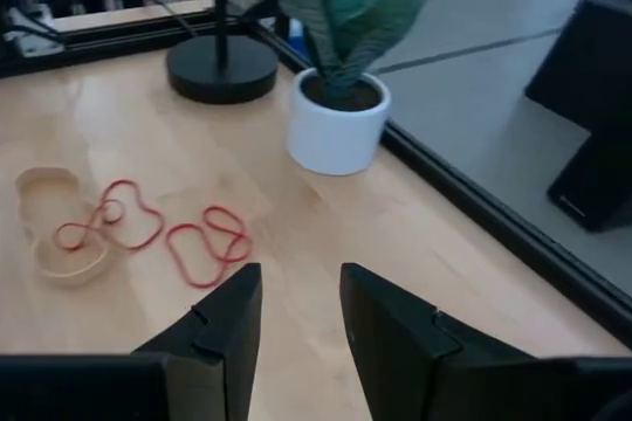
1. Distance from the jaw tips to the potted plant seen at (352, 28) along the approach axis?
23.8 cm along the approach axis.
